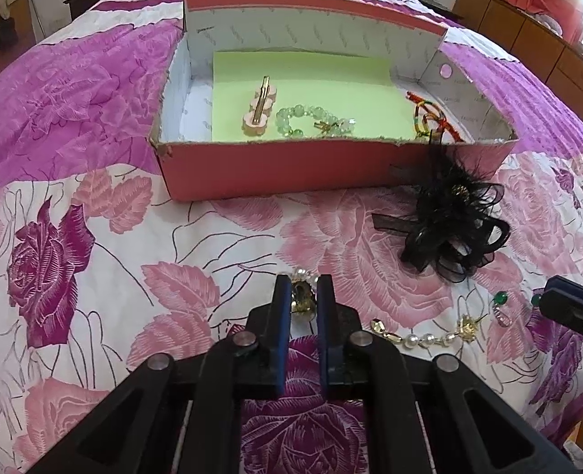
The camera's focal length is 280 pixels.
Prompt: What's the camera's distance to point (467, 333)? No need to be exact.
Response: Approximately 13 cm.

Prompt: Depth to point (149, 319), please. No need to be exact.
Response: The camera is 12 cm from point (149, 319).

Prompt: Does point (427, 173) or point (324, 401) sit farther from the camera?
Response: Point (427, 173) is the farther one.

Prompt: Point (427, 173) from point (324, 401), distance? No need to be exact.
Response: It's about 14 cm.

Prompt: Could you estimate how far point (287, 144) is from the camera? No need to be exact.
Response: The camera is 13 cm from point (287, 144).

Prompt: When you look at this photo, can you tell me which of the two, point (235, 30) or point (322, 81), is positioned farther away from the camera that took it?
Response: point (322, 81)

Prompt: Based on this photo, what's the distance between point (467, 333) and point (235, 30)? No need to be exact.
Response: It comes to 30 cm.

Prompt: Length of the straight line joining point (322, 81) and point (149, 319)? No need to be exact.
Response: I get 25 cm.

